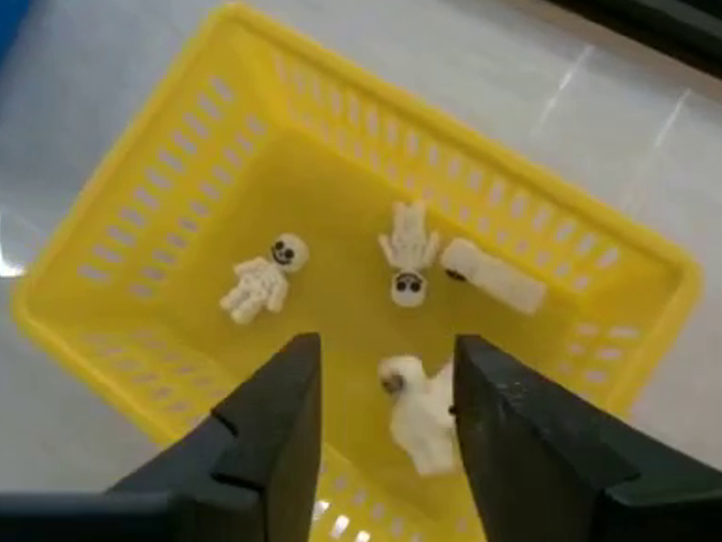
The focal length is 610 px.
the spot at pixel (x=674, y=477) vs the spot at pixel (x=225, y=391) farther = the spot at pixel (x=225, y=391)
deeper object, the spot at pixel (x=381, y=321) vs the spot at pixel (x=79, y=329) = the spot at pixel (x=381, y=321)
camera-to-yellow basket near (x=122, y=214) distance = 18.4 cm
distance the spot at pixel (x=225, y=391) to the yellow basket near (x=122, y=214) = 6.6 cm
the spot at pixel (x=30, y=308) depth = 17.0 cm
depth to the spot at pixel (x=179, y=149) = 19.0 cm
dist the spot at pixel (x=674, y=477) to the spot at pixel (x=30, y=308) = 16.6 cm
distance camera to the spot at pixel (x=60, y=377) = 22.4 cm
